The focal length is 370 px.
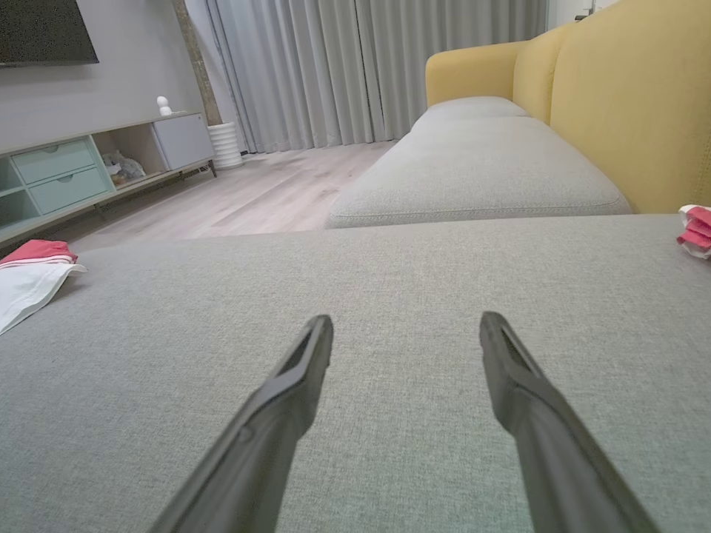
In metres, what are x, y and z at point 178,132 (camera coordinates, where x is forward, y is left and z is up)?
(2.812, 1.242, 0.938)

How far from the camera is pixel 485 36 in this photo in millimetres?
3160

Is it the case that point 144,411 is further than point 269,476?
Yes

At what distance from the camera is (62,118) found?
2.437 metres

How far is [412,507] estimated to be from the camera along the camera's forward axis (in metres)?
0.159

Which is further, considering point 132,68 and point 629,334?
point 132,68

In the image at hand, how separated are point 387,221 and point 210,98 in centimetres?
330.0

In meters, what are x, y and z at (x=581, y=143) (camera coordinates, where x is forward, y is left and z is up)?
(0.981, -0.633, 0.348)

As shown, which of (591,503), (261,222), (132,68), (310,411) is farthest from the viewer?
(132,68)

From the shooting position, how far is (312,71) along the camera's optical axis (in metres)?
3.675

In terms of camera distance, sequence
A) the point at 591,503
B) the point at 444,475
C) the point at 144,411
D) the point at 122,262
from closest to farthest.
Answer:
the point at 591,503
the point at 444,475
the point at 144,411
the point at 122,262

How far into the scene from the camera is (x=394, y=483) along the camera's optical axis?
0.556 feet

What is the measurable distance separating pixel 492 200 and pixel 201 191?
2575mm

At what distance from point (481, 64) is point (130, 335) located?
2.815m

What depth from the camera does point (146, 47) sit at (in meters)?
3.018

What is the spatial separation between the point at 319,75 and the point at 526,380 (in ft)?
13.306

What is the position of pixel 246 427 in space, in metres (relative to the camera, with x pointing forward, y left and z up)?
(0.071, 0.021, -0.031)

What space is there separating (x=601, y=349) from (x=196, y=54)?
3810mm

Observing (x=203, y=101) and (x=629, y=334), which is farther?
(x=203, y=101)

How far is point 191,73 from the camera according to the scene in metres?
3.427

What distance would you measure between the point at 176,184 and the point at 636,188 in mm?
3255

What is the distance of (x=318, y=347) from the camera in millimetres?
96

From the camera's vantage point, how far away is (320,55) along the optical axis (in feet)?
11.795
